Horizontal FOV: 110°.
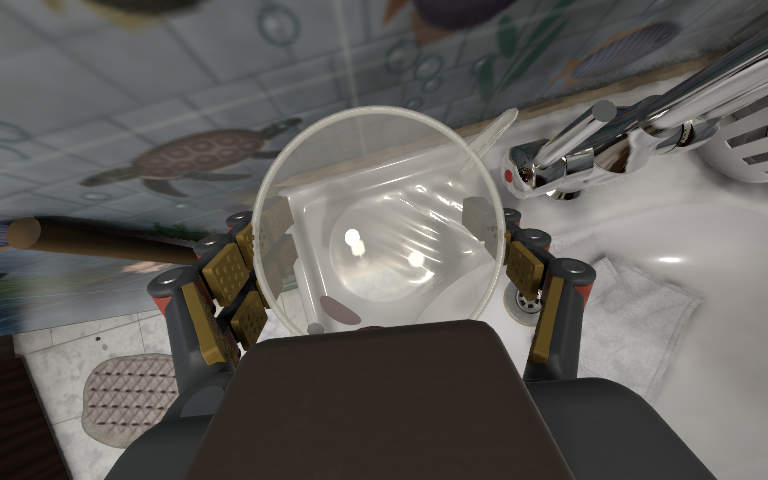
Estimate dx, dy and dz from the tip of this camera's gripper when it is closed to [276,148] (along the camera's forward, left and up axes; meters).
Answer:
(0.010, 0.067, 0.051)

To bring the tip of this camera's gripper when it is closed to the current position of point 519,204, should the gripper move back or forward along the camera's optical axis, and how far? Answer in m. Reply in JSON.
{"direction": "forward", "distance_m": 0.071}

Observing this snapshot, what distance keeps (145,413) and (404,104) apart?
1522 mm

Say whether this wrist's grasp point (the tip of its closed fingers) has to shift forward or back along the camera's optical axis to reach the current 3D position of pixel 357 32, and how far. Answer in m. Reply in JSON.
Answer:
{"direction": "back", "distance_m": 0.056}

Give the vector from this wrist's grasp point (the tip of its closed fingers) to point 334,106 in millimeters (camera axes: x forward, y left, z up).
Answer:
(-14, 24, 66)

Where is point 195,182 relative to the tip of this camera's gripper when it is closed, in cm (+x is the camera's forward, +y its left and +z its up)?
(2.2, 12.8, 3.1)

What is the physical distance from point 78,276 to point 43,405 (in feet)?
4.621

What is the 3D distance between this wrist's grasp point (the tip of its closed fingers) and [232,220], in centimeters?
7.9

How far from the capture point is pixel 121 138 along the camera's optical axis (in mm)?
131

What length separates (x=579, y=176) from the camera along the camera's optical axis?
18.6cm

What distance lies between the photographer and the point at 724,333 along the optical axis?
0.294 metres

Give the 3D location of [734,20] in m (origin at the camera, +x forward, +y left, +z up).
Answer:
(0.192, -0.248, 0.155)

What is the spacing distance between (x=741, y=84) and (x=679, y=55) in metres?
0.161

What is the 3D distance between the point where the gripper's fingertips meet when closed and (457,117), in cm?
11.4

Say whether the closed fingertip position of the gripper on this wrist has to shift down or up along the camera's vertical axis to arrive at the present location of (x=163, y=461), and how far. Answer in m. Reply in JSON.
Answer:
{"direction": "down", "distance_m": 0.043}

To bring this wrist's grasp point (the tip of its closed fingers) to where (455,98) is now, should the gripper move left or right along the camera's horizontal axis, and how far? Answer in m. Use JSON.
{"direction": "right", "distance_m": 0.052}

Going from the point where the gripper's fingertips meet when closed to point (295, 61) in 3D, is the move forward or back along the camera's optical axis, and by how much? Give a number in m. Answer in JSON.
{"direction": "back", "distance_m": 0.051}

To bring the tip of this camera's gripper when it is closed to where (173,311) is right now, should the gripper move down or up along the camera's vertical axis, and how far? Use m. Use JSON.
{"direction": "down", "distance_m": 0.031}

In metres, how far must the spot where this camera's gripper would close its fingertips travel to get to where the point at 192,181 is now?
0.134

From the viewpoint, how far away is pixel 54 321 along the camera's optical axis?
0.564m
